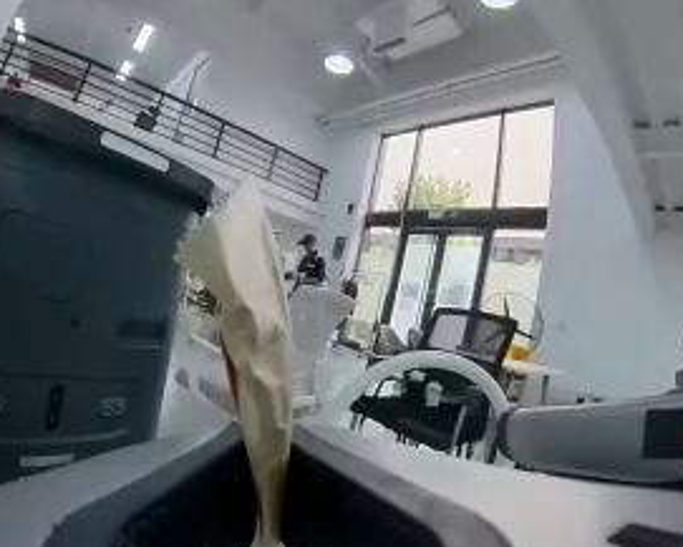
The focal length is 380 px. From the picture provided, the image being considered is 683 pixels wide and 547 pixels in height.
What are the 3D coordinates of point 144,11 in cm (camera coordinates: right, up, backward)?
(-276.9, 388.6, -433.3)

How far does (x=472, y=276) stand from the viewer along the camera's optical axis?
5.624 meters

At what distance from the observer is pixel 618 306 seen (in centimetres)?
398.1

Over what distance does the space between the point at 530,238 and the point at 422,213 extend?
1816mm

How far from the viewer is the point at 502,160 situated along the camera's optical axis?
5.508m

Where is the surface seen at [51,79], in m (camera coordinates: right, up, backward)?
(-3.965, 2.714, -3.920)

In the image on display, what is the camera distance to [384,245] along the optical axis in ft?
22.020

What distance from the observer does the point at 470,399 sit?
5.001 ft

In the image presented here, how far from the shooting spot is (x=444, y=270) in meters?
5.954

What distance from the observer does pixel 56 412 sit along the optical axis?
0.507m

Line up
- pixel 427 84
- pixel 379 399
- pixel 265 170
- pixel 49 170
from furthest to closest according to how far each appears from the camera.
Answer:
pixel 265 170, pixel 427 84, pixel 379 399, pixel 49 170

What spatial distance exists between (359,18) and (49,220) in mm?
6109

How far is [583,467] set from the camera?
5.68 inches

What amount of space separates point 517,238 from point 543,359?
1702 mm

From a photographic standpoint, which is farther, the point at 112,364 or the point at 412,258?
the point at 412,258

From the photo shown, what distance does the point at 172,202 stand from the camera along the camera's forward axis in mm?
663

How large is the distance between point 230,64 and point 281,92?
1076mm

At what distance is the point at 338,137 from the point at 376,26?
8.327ft

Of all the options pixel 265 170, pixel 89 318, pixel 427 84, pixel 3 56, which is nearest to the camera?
pixel 89 318

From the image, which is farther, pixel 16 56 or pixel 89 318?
pixel 16 56

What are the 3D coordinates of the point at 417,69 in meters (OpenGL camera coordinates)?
(1.345, 3.336, -5.837)

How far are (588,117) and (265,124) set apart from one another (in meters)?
4.939

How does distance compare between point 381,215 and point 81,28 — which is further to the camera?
point 381,215
